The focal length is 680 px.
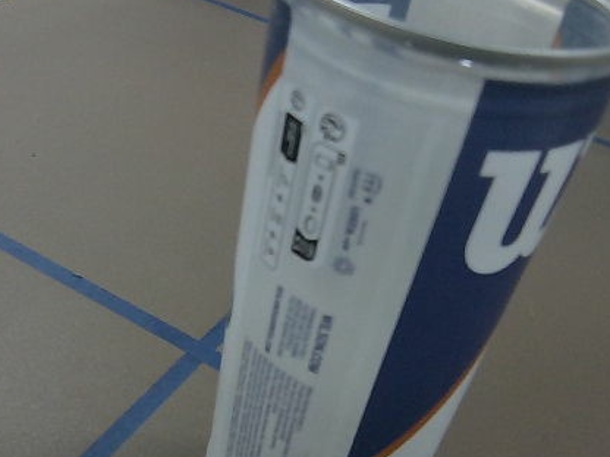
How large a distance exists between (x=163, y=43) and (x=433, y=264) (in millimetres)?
520

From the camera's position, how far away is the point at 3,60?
0.53 metres

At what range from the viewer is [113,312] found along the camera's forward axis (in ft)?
1.12

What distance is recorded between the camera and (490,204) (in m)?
0.13

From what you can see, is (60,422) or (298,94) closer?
(298,94)

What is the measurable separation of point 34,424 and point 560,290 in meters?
0.30

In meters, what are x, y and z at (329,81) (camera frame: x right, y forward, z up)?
(0.004, 0.128, 0.027)

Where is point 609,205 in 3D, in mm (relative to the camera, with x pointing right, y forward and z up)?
(218, 506, 16)

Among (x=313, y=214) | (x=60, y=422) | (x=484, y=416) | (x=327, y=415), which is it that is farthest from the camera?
(x=484, y=416)

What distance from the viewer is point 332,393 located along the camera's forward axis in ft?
0.55

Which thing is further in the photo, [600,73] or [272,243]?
[272,243]

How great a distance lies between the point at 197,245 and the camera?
39.4cm

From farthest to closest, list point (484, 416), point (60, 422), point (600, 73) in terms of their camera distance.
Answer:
1. point (484, 416)
2. point (60, 422)
3. point (600, 73)

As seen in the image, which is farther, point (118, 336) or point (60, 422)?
point (118, 336)

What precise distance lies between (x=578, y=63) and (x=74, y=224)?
0.33 m

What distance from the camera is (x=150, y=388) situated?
1.004 ft

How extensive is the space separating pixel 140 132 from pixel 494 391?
0.967 ft

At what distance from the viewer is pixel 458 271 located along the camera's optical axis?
0.14 meters

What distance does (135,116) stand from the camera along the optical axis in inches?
19.64

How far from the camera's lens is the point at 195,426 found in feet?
0.97

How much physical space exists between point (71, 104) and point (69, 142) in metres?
0.05

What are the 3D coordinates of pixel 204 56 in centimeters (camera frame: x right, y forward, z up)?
(-8.8, 59.9, 15.0)
